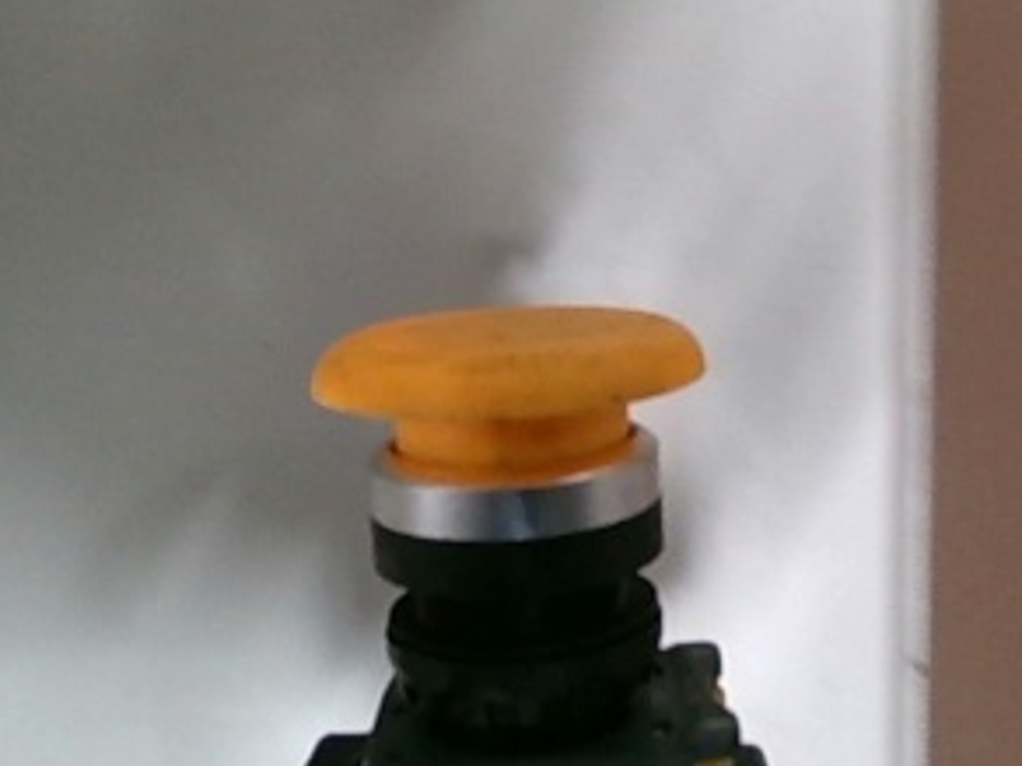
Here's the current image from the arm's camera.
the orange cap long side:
35mm
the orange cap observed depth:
136mm
